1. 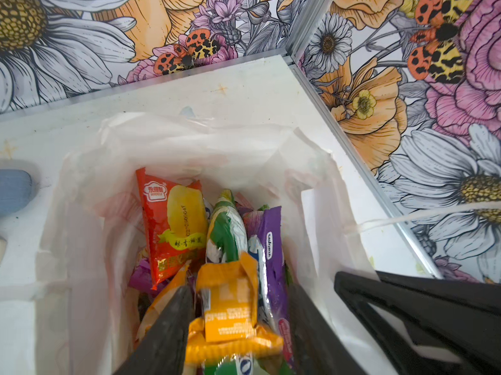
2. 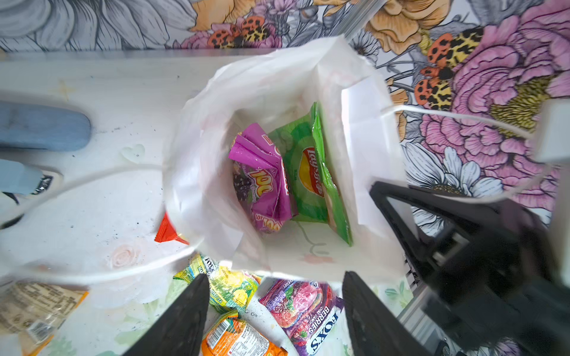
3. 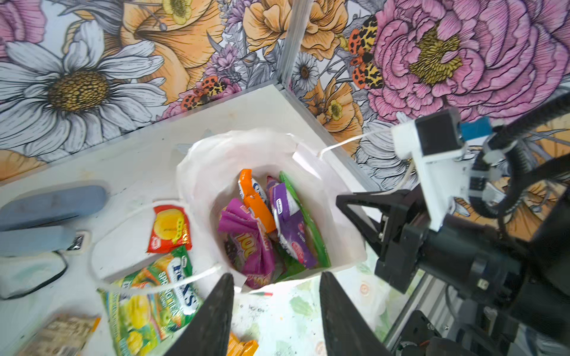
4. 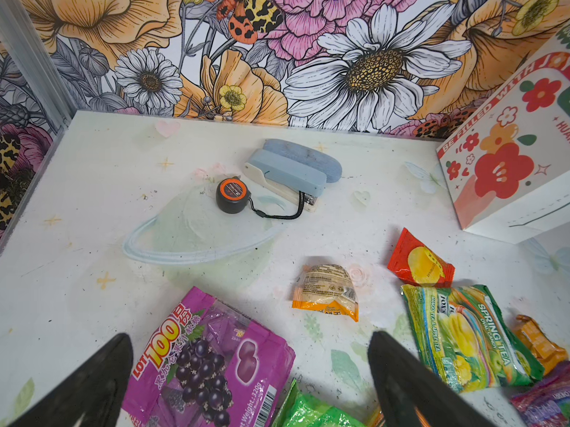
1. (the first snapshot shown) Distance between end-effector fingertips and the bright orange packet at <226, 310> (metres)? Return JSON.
{"result_m": 0.046}
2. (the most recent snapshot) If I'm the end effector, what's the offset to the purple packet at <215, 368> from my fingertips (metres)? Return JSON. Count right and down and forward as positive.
{"right_m": -0.037, "down_m": 0.163, "forward_m": 0.095}
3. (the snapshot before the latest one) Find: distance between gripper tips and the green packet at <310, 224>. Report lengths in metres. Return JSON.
{"result_m": 0.263}
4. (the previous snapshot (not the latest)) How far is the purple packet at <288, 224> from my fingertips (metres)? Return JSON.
{"result_m": 0.237}
